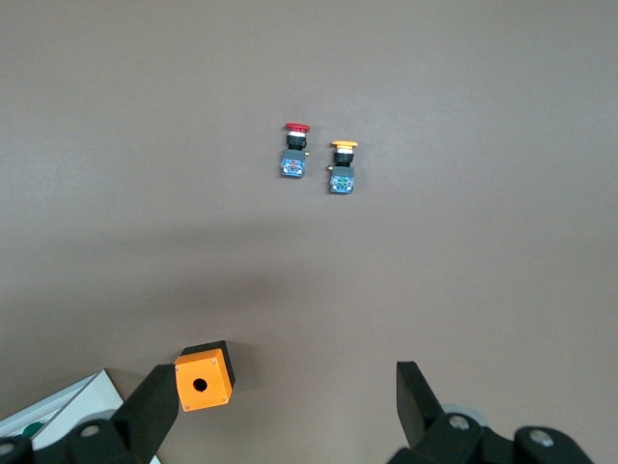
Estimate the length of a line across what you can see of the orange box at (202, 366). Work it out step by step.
Actual span: about 9.7 cm
Endpoints: (198, 345), (210, 406)
Span in pixels = sqrt((210 - 198)^2 + (406 - 345)^2) = 62 px
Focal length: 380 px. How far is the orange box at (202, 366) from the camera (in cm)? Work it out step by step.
Depth = focal length * actual span / span in pixels = 380 * 9.7 / 62 = 59.5 cm
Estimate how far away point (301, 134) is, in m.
0.548
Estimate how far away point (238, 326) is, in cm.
61.8
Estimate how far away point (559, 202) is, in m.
0.593
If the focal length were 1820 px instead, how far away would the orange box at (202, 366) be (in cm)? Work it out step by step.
Depth = focal length * actual span / span in pixels = 1820 * 9.7 / 62 = 284.7 cm
